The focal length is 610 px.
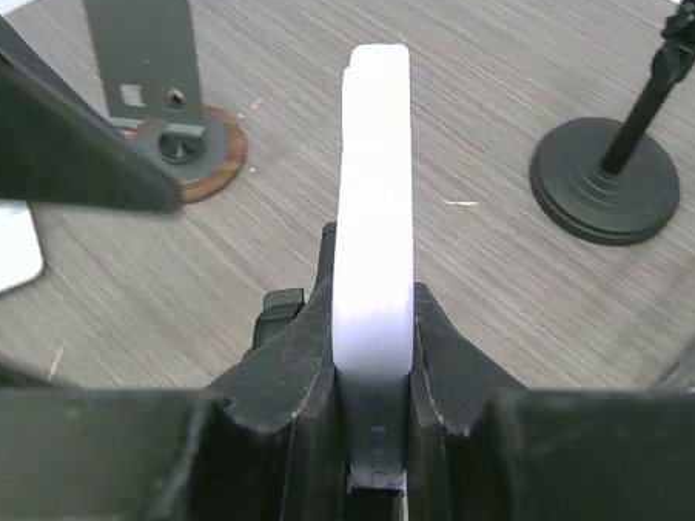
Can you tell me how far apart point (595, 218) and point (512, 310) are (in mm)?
92

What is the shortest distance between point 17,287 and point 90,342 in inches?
2.70

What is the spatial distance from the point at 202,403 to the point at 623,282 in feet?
1.38

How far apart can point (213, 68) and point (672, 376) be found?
1.359ft

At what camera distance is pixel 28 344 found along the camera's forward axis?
39.6 cm

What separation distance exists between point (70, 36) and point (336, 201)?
292 millimetres

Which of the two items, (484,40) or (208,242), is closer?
(208,242)

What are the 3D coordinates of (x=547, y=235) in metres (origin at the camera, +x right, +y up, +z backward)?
(0.145, 0.018, -0.426)

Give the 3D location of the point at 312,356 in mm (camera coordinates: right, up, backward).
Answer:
(-5, -15, -95)

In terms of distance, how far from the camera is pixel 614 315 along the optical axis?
39.6 cm

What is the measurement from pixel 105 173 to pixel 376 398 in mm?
146

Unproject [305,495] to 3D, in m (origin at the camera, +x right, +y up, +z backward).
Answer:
(-0.004, -0.025, -0.067)

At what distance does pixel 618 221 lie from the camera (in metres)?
0.41

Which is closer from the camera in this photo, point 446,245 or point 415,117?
point 446,245

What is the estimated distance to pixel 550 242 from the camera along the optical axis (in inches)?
16.68

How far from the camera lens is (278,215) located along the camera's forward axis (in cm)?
43.9

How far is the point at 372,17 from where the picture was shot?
536 millimetres

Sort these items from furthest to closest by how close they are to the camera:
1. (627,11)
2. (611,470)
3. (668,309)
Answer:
(627,11) → (668,309) → (611,470)

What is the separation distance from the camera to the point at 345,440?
0.10 m

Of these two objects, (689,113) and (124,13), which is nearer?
(124,13)

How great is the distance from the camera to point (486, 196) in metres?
0.44

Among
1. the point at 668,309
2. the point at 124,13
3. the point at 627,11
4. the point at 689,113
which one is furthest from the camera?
the point at 627,11

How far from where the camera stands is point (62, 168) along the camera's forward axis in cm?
20.1
